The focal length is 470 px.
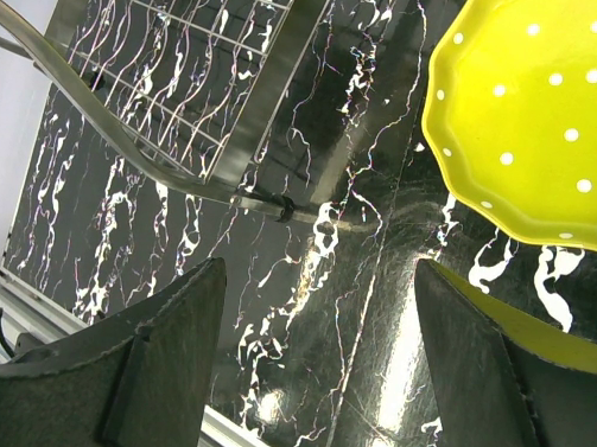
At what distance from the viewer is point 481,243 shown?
0.980 feet

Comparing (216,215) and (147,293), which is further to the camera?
(147,293)

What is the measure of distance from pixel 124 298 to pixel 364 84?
0.344 meters

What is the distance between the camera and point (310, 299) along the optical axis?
14.69 inches

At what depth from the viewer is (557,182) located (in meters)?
0.267

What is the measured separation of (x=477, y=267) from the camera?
29.8cm

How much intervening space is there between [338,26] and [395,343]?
10.41 inches

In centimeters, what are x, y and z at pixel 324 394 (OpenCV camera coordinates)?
(2.0, 12.9, 35.5)

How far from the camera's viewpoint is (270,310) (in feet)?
1.299

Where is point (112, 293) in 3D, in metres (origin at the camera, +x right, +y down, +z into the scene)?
(-0.208, 0.078, 0.533)

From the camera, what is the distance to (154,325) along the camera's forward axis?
0.093m

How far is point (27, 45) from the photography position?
21.0 centimetres

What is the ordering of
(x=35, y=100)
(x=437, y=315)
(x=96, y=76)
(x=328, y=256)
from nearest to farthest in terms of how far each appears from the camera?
(x=437, y=315) → (x=328, y=256) → (x=96, y=76) → (x=35, y=100)

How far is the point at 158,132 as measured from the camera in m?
0.522

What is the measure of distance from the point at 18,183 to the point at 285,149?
1.713 feet

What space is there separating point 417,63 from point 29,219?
1.927ft

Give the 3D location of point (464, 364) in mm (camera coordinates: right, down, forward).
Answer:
(36, 30, 98)

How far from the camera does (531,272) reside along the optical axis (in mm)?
279

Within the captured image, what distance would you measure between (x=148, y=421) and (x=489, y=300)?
7.5 centimetres

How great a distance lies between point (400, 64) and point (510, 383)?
1.045 ft

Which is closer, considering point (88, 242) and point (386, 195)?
point (386, 195)

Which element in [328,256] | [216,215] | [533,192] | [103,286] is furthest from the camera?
[103,286]

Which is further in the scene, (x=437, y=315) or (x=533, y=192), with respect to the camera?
(x=533, y=192)
